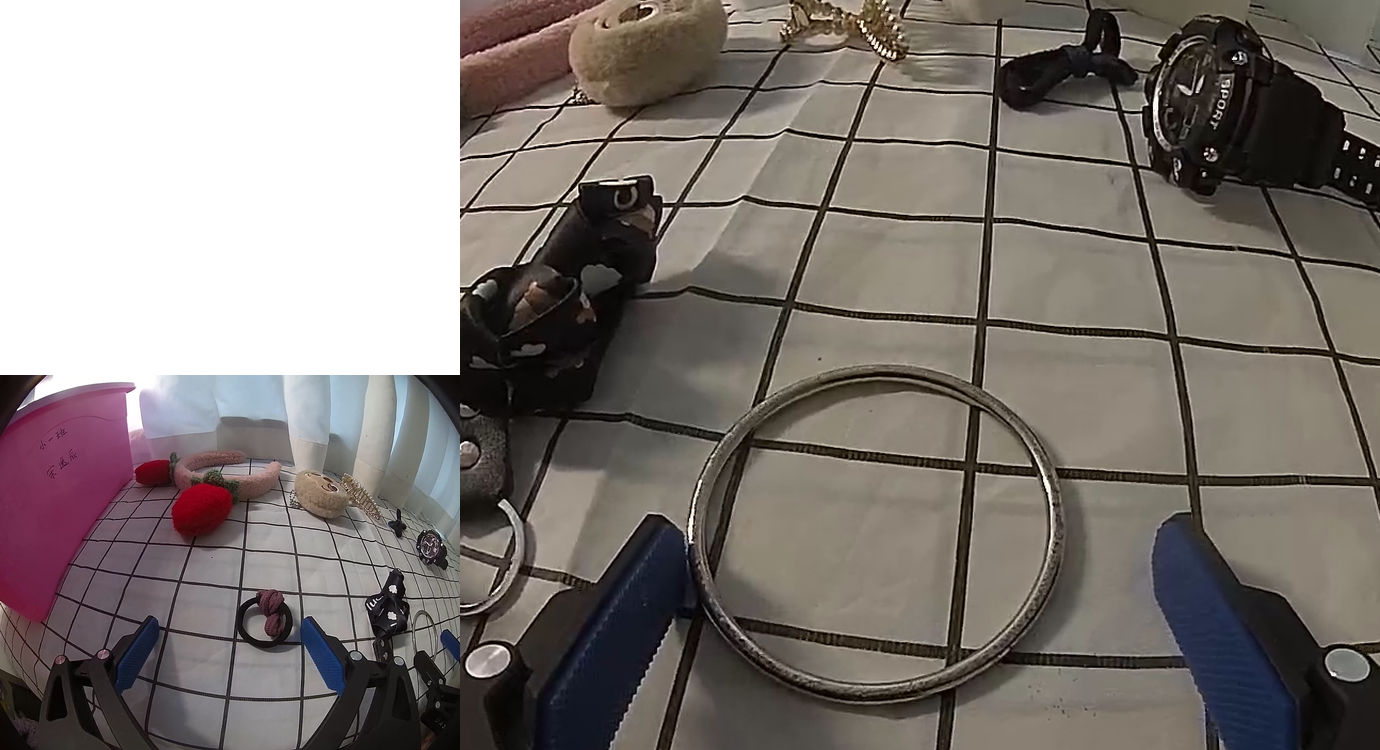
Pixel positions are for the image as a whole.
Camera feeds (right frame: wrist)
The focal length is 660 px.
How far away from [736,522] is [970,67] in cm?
20.4

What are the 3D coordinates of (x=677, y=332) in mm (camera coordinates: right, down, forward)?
(-60, -11, 155)

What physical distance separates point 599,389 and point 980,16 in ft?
0.79

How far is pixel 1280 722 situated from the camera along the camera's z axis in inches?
2.44

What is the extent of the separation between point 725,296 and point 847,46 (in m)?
0.16

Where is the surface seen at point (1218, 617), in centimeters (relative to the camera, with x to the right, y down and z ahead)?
(4.3, 3.5, 8.3)

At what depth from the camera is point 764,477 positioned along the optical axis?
0.13 meters

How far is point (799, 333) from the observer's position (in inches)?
6.07

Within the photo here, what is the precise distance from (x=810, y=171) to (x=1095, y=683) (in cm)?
16.3

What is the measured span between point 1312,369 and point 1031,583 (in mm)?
94

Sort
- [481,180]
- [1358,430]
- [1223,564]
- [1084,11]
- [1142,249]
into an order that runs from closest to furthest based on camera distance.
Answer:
[1223,564] → [1358,430] → [1142,249] → [481,180] → [1084,11]

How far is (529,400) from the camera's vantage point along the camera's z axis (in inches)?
5.28

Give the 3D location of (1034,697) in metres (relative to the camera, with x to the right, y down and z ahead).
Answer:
(0.020, 0.055, 0.102)

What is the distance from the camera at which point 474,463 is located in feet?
0.40

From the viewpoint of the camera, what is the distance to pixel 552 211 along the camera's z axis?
0.623 feet

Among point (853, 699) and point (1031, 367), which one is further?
point (1031, 367)

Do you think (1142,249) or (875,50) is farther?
(875,50)

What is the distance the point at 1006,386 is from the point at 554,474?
0.339 ft

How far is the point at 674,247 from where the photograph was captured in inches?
6.90

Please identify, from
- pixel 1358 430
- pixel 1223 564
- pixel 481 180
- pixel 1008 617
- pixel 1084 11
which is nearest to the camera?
pixel 1223 564

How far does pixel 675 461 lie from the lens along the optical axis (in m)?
0.13

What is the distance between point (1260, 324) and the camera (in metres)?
0.16
